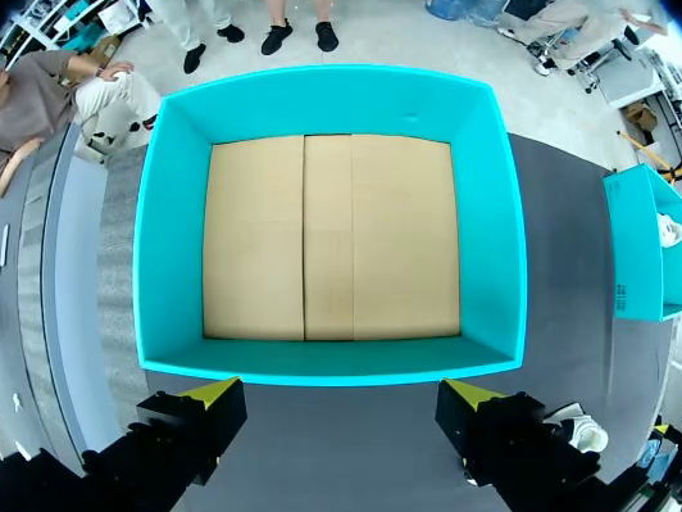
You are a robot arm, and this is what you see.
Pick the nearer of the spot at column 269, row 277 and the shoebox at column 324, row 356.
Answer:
shoebox at column 324, row 356
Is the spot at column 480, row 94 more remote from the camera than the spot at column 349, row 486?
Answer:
Nope
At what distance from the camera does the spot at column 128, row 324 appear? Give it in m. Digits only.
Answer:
0.341
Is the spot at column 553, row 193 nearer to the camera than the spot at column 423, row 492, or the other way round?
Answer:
spot at column 423, row 492
